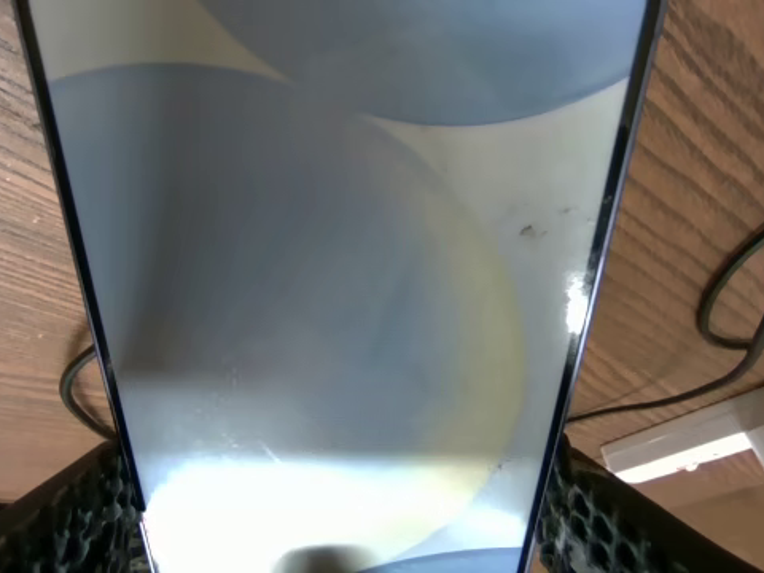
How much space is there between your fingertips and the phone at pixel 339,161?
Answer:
about 58 millimetres
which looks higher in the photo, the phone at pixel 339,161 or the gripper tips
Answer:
the phone at pixel 339,161
